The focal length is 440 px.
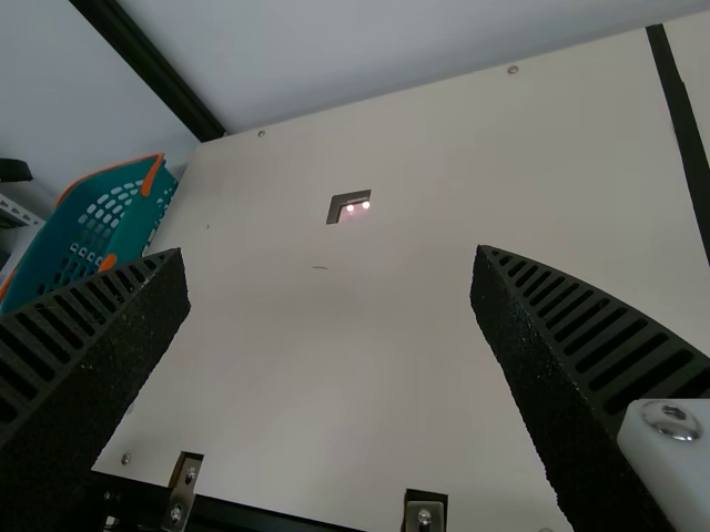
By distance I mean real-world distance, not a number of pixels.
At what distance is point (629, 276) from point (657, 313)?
4.1 cm

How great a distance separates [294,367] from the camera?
508 mm

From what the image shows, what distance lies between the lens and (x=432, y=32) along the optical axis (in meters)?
0.65

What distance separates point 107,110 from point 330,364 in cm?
78.1

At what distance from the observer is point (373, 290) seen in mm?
516

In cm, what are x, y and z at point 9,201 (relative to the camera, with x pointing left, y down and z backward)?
(91.4, -17.0, -113.7)

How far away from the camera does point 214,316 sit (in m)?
0.61

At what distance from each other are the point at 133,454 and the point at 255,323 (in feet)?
0.72

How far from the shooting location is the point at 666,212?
41.7 cm

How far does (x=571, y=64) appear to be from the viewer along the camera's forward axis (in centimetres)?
56.3

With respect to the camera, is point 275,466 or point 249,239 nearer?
point 275,466

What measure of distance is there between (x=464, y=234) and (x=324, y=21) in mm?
413

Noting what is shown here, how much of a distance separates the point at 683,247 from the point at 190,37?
2.496ft

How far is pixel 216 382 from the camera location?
545 millimetres

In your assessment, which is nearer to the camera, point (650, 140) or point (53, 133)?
point (650, 140)

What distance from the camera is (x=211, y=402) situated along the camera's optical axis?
1.745 ft

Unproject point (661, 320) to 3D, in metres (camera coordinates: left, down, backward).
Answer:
(-0.265, 0.048, -0.373)

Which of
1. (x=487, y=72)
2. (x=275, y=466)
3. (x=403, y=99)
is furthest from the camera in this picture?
(x=403, y=99)

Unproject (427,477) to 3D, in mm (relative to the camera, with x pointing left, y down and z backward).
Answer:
(-65, 190, -389)

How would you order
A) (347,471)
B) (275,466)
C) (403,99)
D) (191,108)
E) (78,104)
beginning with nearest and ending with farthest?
(347,471)
(275,466)
(403,99)
(191,108)
(78,104)

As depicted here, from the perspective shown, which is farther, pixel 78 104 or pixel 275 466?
pixel 78 104

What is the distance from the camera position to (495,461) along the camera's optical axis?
1.223ft

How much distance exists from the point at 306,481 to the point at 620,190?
43.8cm
